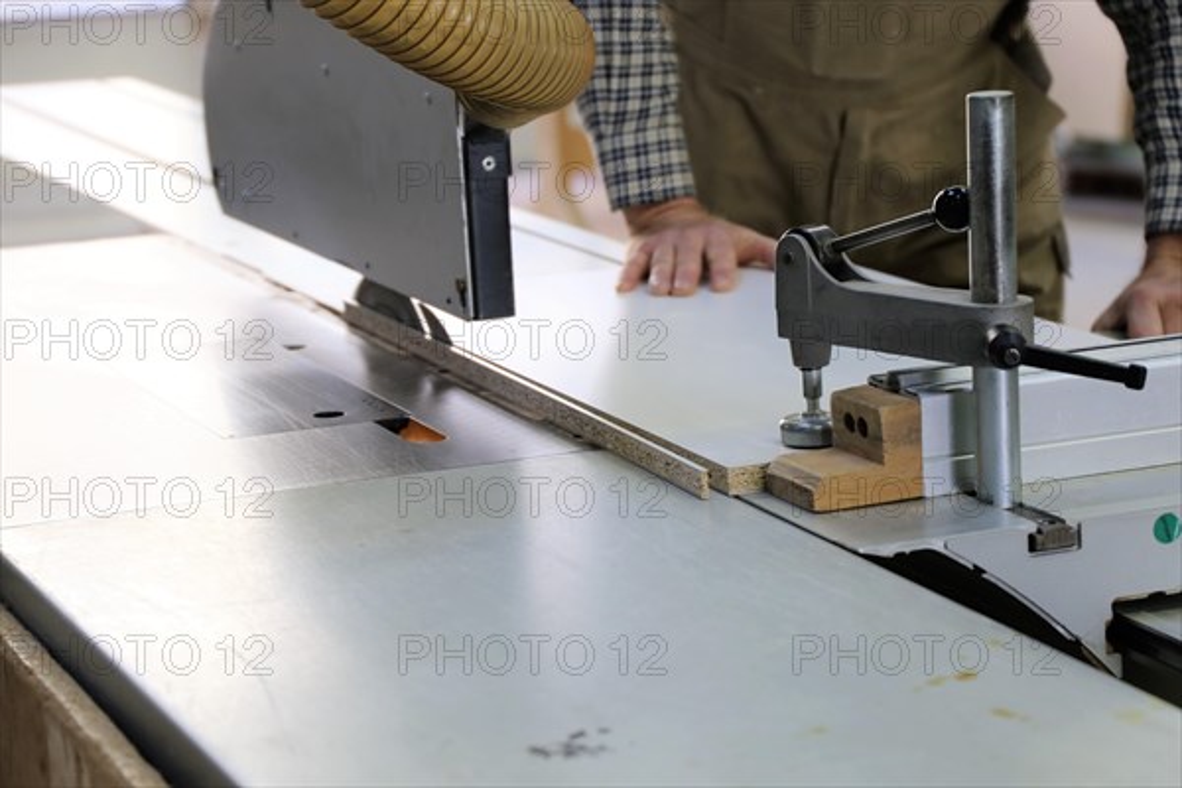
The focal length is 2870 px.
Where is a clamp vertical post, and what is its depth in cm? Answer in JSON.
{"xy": [995, 288], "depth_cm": 198.2}
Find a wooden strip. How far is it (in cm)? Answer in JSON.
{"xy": [534, 402], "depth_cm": 231.2}
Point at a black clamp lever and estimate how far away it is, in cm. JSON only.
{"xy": [1056, 359], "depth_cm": 194.4}
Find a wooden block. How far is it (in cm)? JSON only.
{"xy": [857, 456], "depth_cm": 206.8}
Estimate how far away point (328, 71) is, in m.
2.48
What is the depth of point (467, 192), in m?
2.25
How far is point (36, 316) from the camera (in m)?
2.65
